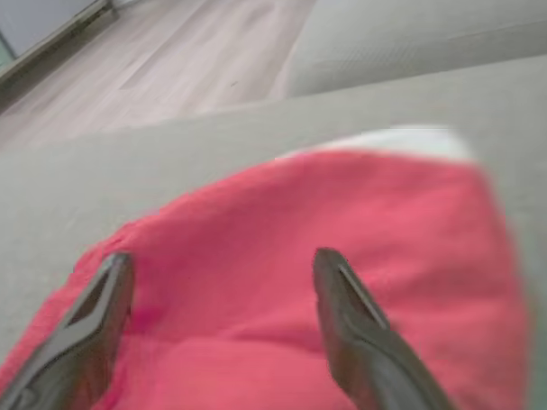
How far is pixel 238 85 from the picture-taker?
139.1 centimetres

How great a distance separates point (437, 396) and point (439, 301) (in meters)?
0.060

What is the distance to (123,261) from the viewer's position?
0.101 meters

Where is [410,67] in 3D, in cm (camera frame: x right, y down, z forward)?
(13.0, -13.2, 45.2)

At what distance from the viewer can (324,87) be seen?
489 millimetres

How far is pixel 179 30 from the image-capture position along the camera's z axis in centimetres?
212.8

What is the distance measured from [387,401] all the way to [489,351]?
59mm

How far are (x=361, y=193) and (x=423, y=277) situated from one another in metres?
0.034

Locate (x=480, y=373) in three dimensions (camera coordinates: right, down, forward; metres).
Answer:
(0.051, 0.042, 0.114)

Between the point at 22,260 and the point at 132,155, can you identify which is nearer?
the point at 22,260

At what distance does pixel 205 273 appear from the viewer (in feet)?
0.485

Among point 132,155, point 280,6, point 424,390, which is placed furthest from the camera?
point 280,6

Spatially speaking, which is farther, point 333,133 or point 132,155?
point 132,155

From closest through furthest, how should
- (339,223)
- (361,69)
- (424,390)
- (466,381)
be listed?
1. (424,390)
2. (466,381)
3. (339,223)
4. (361,69)

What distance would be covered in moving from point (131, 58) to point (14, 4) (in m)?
0.721

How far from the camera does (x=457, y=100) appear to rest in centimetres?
26.9

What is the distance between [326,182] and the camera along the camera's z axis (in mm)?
150

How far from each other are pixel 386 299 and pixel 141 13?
3004mm

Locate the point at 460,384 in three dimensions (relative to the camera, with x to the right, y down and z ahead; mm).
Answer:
(45, 44, 111)

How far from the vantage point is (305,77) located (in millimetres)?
504

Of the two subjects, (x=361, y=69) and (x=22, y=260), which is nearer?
(x=22, y=260)

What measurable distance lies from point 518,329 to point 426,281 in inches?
0.99

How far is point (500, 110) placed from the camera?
0.808ft
